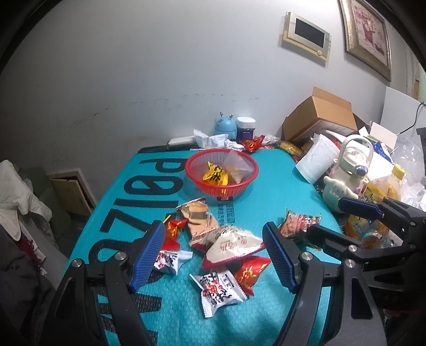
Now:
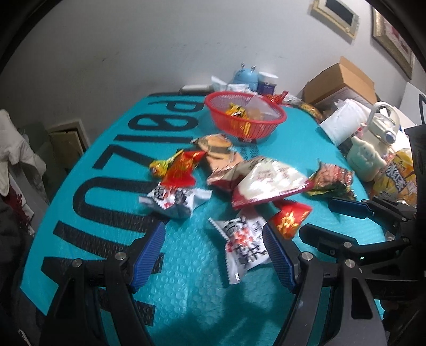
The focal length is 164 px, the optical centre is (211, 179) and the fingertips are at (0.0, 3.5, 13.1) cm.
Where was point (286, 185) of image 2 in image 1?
[243, 249]
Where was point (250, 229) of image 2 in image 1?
[220, 280]
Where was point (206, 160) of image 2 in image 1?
[188, 227]
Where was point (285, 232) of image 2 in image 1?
[245, 281]
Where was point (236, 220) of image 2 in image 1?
[208, 276]
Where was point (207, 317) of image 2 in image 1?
[193, 338]
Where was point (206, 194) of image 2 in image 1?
[188, 255]
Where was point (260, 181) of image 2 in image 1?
[222, 249]
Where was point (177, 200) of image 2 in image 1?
[167, 262]
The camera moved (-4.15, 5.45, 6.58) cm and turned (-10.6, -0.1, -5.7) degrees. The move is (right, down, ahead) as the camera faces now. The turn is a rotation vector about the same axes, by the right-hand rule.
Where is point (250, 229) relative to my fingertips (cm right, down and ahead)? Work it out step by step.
In image 1: (220, 280)
Lens distortion: too large to triangulate
Depth by eye ~ 16.6 cm
Right of the camera ~ 4.2 cm
Down from the camera ~ 5.3 cm
Offset = (right, down, depth) - fingertips = (4.2, 5.3, 16.6) - (0.0, 3.5, 13.1) = (4.2, 1.8, 3.5) cm
If I closed now, would that point be between the fingertips? no
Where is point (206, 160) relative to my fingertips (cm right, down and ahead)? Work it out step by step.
In image 1: (188, 227)
Lens distortion: small
With the camera's turn undone = (188, 227) rotated by (10.6, 0.1, 5.7) degrees = (186, 193)
Parallax in y = 193 - 160 = 33 px
Pixels from centre = 193 - 179 = 14 px
Depth = (focal length * move down - pixels from centre * move ahead) / parallax = (164 * 5.45 - 14 * 6.58) / 33 = (893.8 - 92.12) / 33 = 801.68 / 33 = 24.3 cm
Right of the camera = (x - centre x) * depth / focal length = (206 - 211) * 24.3 / 164 = -0.7 cm
Down from the camera = (y - centre y) * depth / focal length = (160 - 179) * 24.3 / 164 = -2.8 cm
Offset = (right, down, depth) - fingertips = (-0.7, -2.8, 24.3) - (0.0, 3.5, 13.1) = (-0.7, -6.3, 11.2) cm
If I closed now, would that point be between the fingertips? no
